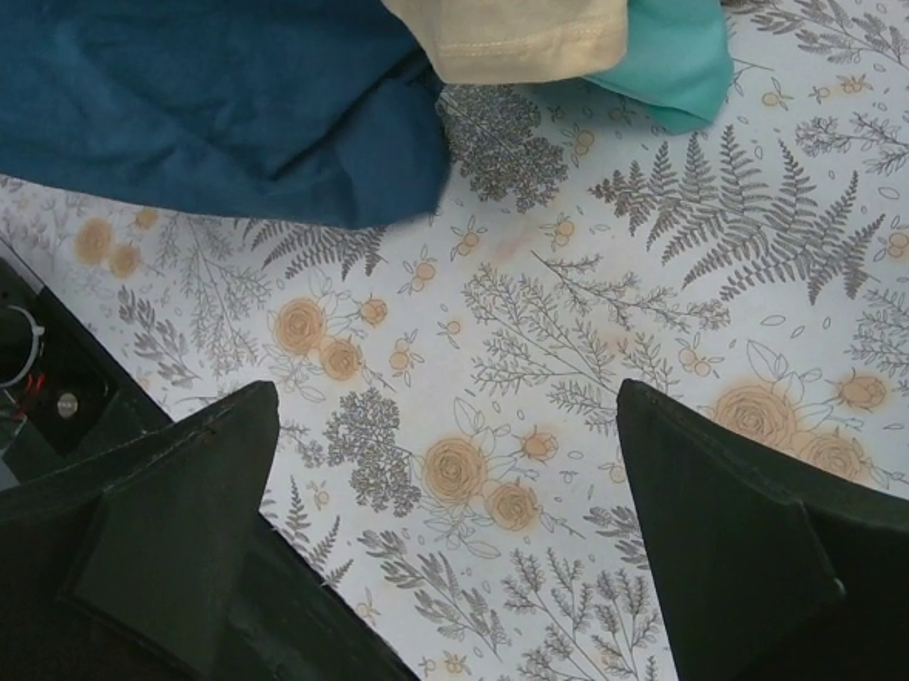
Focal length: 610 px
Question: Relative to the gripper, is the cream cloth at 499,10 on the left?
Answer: no

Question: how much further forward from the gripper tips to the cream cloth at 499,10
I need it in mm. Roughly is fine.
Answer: 134 millimeters

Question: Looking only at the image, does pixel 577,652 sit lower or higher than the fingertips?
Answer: lower

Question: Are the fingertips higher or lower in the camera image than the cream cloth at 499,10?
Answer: lower

